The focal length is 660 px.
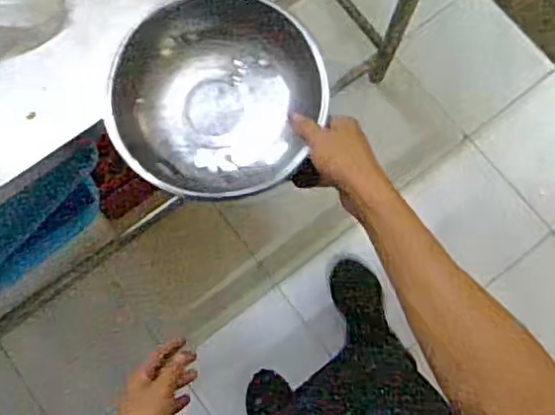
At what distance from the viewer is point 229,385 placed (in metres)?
1.590

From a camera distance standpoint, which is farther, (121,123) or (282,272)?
(282,272)

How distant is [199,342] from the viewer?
1590 millimetres

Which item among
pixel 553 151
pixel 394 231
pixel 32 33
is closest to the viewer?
pixel 394 231

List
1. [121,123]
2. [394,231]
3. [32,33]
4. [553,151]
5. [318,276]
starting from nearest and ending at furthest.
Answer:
[394,231], [121,123], [32,33], [318,276], [553,151]

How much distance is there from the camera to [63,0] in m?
0.822

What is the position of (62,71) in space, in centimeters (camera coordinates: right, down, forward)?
(-27.5, -17.4, 82.3)

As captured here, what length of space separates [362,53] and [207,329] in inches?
29.95

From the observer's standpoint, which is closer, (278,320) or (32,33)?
(32,33)

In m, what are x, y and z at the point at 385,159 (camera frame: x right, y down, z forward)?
(0.295, -0.133, 1.831)

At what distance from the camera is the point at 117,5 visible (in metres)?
0.835

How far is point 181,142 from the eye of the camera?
2.302 feet

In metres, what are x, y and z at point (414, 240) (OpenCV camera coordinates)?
(0.117, 0.028, 0.575)

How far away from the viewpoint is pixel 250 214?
157.1 centimetres

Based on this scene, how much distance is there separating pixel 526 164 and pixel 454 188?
0.188 metres

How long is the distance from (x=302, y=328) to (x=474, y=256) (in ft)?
1.796

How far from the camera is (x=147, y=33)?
0.667 metres

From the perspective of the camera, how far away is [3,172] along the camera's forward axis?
2.661 ft

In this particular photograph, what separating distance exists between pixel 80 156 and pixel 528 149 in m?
1.143

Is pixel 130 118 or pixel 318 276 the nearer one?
pixel 130 118

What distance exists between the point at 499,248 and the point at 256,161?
49.03 inches

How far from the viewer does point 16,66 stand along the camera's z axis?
2.681ft

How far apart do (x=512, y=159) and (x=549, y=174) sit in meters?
0.097
